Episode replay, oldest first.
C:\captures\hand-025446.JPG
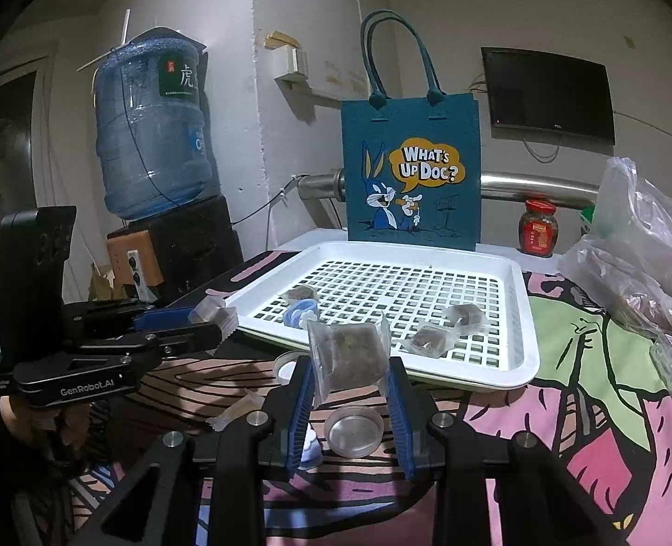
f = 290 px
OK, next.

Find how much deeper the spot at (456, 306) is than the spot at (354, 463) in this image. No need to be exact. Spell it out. eleven centimetres
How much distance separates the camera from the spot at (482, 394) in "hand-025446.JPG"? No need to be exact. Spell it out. nineteen centimetres
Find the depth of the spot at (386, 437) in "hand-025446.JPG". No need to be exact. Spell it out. seventeen centimetres
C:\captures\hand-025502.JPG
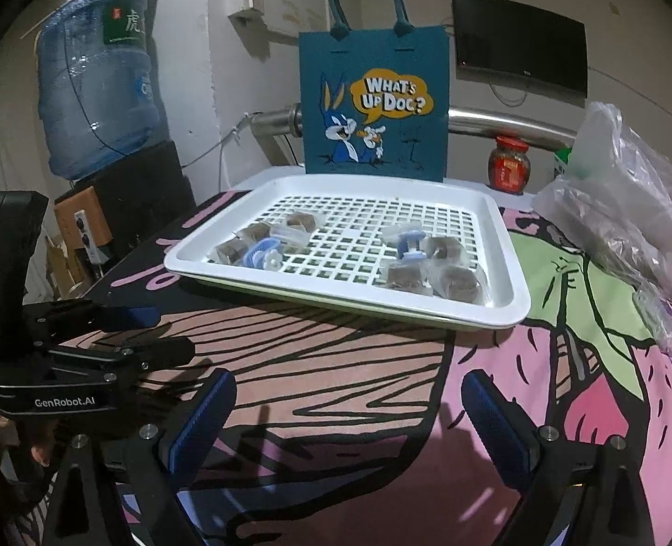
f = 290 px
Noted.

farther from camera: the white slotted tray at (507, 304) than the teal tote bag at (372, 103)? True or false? false
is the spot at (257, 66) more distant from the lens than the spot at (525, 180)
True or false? true
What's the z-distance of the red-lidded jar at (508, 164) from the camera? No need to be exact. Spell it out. forty-two centimetres
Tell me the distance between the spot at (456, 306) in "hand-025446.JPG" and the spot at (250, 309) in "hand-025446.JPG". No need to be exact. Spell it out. twenty-three centimetres
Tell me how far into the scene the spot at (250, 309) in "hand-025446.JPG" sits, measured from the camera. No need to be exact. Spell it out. thirty-three centimetres
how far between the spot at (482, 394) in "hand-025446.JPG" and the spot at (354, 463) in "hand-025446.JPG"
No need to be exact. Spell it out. twelve centimetres
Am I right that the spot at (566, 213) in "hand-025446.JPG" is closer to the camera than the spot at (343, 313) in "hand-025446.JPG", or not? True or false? false
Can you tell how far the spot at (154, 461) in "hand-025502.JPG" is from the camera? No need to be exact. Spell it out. five centimetres
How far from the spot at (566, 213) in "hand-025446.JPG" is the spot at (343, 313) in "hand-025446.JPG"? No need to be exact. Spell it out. one hundred sixty-one centimetres
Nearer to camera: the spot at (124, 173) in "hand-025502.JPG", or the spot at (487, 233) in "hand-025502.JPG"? the spot at (487, 233) in "hand-025502.JPG"
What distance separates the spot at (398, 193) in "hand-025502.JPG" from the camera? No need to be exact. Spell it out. thirty-seven centimetres
